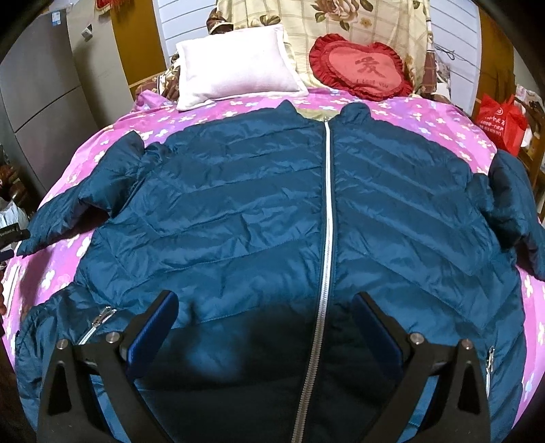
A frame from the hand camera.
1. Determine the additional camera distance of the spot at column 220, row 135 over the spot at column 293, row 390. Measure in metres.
0.206m
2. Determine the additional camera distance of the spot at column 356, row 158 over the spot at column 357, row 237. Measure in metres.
0.081m
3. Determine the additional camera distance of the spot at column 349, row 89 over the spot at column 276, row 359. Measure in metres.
0.505m
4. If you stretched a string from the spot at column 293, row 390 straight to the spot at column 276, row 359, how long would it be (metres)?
0.023m
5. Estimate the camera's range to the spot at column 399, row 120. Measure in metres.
0.393m
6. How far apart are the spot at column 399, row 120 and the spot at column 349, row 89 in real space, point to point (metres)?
0.343m
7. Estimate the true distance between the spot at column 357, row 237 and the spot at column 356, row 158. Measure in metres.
0.137m
